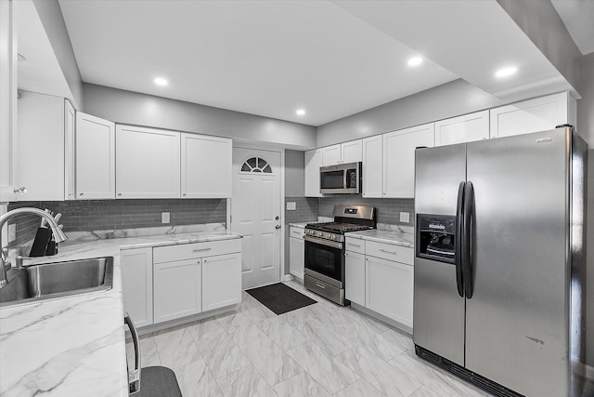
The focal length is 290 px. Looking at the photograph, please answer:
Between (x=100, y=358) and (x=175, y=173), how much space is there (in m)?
2.61

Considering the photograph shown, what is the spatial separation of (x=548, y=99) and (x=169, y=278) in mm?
3597

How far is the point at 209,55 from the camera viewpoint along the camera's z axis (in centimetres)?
222

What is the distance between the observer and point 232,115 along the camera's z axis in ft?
11.9

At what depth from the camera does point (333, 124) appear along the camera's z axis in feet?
13.5

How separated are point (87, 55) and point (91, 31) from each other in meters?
0.41

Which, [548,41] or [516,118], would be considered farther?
[516,118]

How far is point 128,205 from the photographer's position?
320 cm

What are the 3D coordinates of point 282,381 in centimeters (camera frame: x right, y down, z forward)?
(-11, 136, 213)

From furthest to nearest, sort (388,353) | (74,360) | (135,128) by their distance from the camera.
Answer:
(135,128) → (388,353) → (74,360)

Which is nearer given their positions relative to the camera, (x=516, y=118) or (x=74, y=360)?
(x=74, y=360)

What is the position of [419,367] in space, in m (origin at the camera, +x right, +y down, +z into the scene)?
(0.99, 1.36, 2.30)

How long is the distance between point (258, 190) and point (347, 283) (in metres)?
1.86

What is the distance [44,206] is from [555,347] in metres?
4.05

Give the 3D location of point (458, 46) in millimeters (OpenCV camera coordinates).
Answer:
(875, -827, 1555)

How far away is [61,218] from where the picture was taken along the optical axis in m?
2.84

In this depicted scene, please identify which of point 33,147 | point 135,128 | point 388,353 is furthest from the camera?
point 135,128

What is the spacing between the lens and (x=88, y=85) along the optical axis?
2748mm

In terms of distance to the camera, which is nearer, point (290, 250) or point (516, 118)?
point (516, 118)

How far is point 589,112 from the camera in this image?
2.18 meters

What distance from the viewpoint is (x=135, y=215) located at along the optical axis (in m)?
3.25

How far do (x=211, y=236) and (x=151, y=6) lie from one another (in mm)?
2212

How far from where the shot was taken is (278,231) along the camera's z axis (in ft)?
14.8
